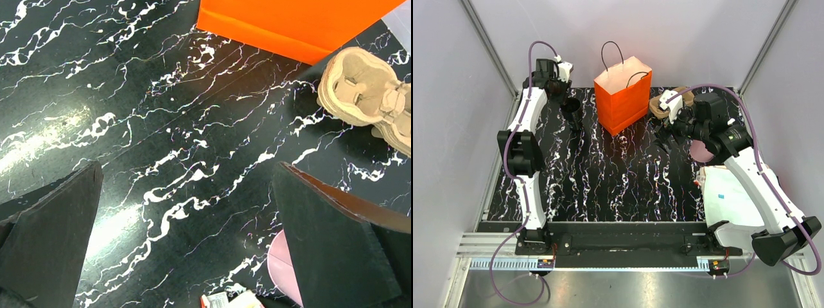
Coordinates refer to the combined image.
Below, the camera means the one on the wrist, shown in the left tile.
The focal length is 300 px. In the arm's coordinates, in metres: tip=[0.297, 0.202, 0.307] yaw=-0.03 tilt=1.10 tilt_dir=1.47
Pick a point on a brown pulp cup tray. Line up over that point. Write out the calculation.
Brown pulp cup tray: at (377, 100)
Where the gripper would land: (158, 187)
Gap right in the image ≈ 0.325 m
Gap up in the image ≈ 0.128 m
Image right, in the arm's axes = (cos(yaw), sin(yaw)) = (cos(-0.03), sin(-0.03)) = (1.000, -0.030)
Image up, in the arm's axes = (-sin(yaw), cos(yaw)) = (0.030, 1.000)
Move = gap right × image right + gap up × image up = 0.325 × (1.000, -0.030) + 0.128 × (0.030, 1.000) = (0.329, 0.118) m
Goal = tip + move = (0.297, 0.202) + (0.329, 0.118) = (0.626, 0.320) m
Distance to move = √(0.329² + 0.118²) = 0.350 m
Lined up before moving (within 0.02 m)? 0.350 ≥ 0.02, so no
